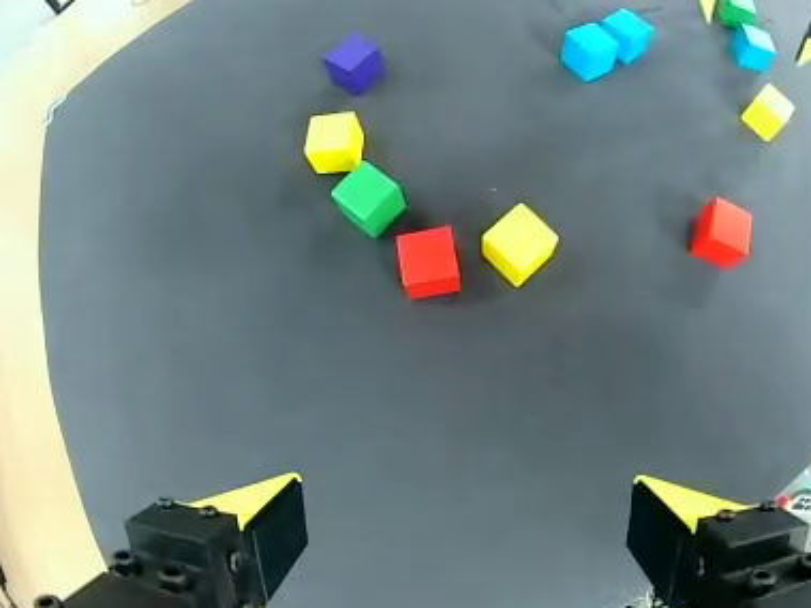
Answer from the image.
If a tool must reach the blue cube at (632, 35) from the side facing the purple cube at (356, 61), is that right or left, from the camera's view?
Left.
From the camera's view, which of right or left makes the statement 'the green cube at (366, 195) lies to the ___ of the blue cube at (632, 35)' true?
Left.
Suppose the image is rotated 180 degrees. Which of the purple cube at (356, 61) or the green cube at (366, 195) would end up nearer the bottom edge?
The purple cube.
